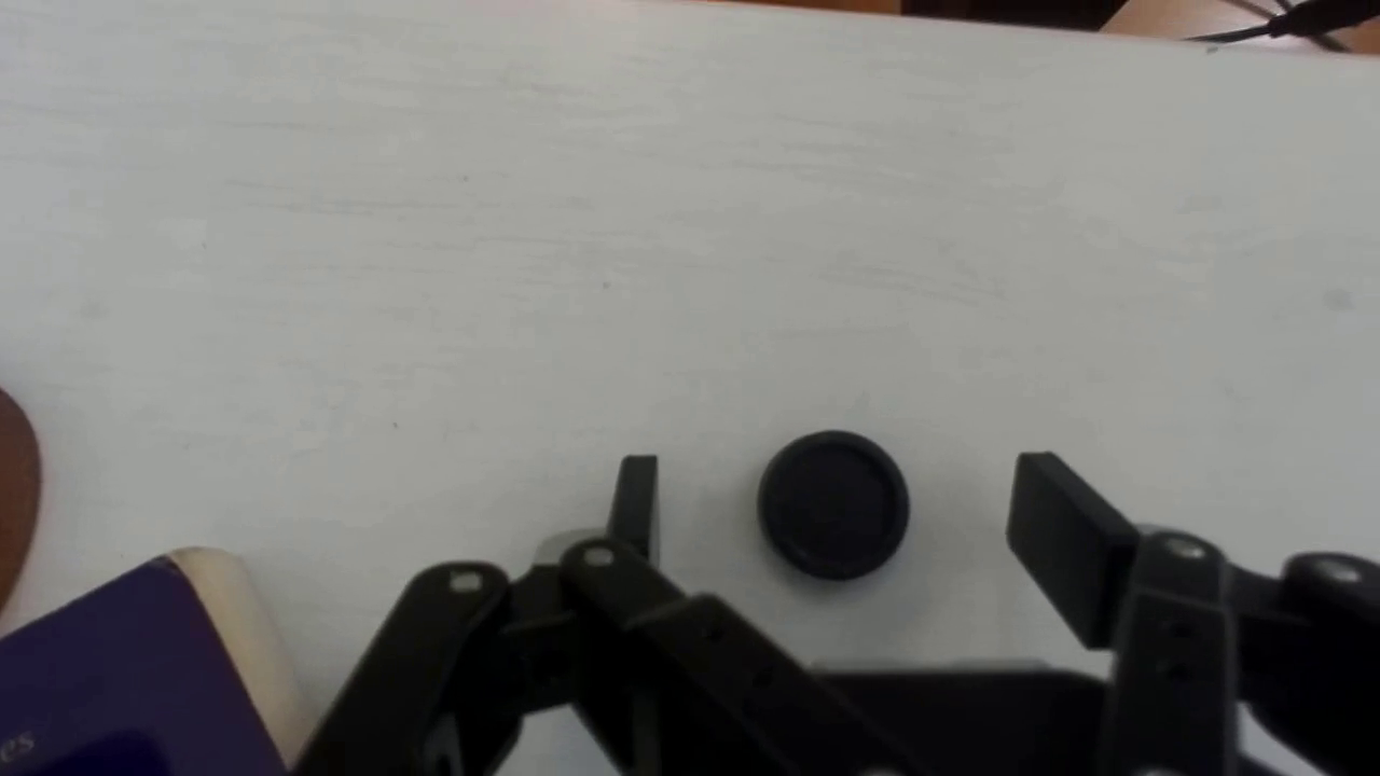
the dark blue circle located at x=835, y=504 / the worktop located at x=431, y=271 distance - 10.0 cm
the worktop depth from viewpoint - 17.2 cm
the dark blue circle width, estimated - 3.1 cm
